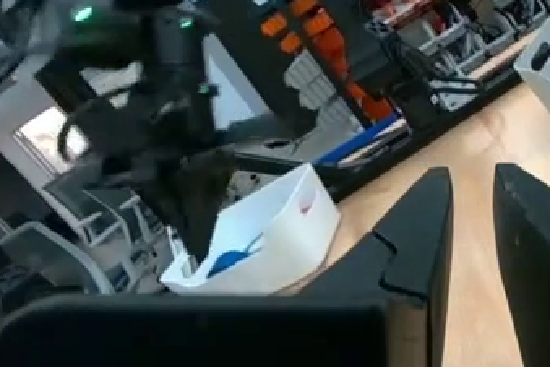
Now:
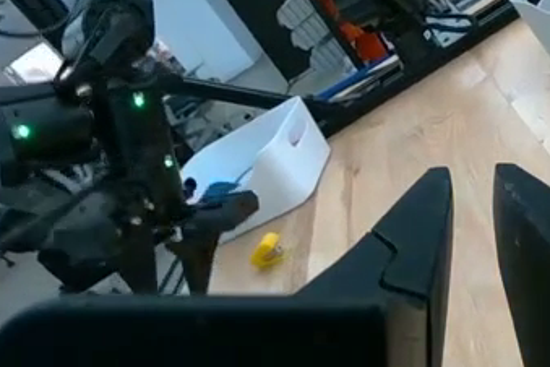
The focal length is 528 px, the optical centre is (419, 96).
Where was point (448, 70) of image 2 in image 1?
[455, 134]
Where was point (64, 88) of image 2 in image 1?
moved
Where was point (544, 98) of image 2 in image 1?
out of view
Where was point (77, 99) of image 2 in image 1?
moved
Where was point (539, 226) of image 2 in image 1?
on the gripper
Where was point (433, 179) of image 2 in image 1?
on the gripper
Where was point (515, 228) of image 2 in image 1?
on the gripper
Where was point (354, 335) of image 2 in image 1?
on the gripper
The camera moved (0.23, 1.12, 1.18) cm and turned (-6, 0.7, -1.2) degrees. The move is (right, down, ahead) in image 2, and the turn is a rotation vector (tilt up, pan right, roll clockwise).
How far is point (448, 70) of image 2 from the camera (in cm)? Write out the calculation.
In image 1: (455, 134)
Lens distortion: small
With the camera's turn undone = (455, 134) rotated by (6, -0.7, 1.2) degrees = (448, 79)
Disparity in y = 79 - 70 = 9 px, too small to triangulate
Depth ~ 69.2 cm
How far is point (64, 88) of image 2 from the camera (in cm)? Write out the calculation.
In image 1: it moved, so can't triangulate
Depth ~ 41.3 cm
